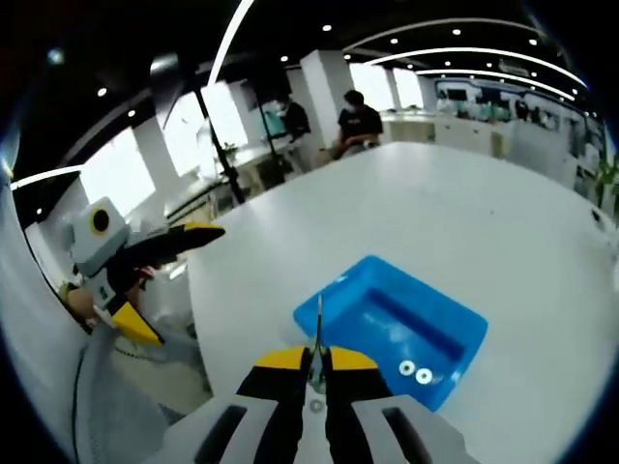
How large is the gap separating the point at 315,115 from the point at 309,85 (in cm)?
71.7

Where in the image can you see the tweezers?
(317, 333)

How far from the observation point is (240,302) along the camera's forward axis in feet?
1.038

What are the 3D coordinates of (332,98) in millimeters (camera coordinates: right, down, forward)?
(328, -2653, 2957)

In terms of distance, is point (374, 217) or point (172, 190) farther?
point (172, 190)

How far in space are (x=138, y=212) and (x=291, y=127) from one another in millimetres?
3517

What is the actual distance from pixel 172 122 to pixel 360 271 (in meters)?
4.419

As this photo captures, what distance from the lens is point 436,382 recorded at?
0.474 ft

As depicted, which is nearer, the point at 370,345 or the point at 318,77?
the point at 370,345

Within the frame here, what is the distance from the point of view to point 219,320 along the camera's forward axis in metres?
0.292

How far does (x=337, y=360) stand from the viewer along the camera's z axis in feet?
0.283

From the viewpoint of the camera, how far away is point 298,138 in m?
2.058

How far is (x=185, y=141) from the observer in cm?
300.5

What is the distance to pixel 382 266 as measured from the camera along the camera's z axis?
23.3 cm

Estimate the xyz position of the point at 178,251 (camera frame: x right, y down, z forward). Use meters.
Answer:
(-0.155, 0.006, 0.198)

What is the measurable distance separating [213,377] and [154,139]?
4.410m

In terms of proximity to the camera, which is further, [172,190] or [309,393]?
[172,190]

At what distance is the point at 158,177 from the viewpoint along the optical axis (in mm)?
2984
